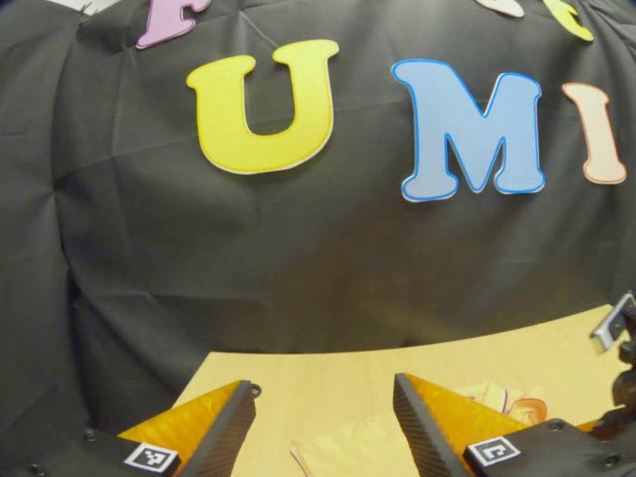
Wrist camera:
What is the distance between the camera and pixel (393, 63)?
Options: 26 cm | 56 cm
56 cm

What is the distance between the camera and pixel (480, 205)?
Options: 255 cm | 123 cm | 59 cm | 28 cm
59 cm

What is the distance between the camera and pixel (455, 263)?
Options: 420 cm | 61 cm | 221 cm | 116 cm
61 cm

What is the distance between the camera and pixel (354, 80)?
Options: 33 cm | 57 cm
57 cm

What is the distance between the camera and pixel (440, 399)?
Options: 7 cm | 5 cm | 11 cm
11 cm

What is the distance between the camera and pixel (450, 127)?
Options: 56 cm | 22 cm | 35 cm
56 cm

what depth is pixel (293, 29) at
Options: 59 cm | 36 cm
59 cm

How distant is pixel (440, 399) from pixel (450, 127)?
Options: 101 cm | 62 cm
62 cm

